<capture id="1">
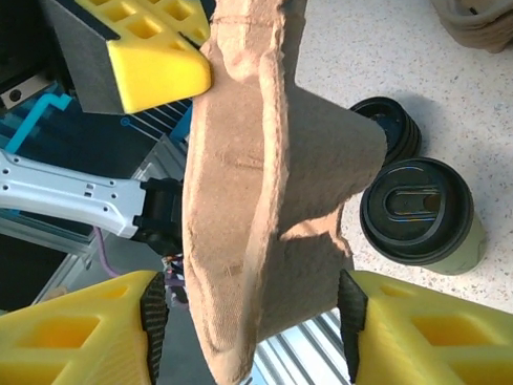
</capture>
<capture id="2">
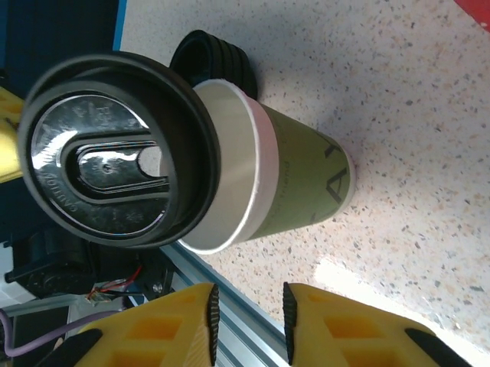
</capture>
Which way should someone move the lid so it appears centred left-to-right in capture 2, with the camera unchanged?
right
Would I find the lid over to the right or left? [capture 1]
right
